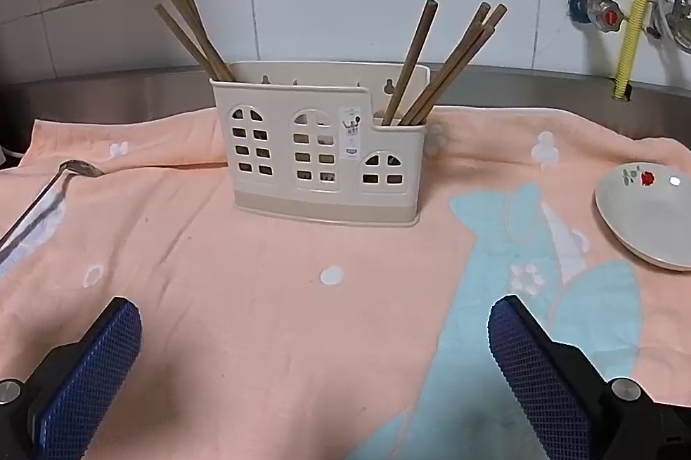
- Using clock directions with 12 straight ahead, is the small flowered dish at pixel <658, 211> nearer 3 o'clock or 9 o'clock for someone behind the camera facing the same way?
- 3 o'clock
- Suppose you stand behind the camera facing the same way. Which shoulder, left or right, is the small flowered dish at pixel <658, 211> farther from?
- left
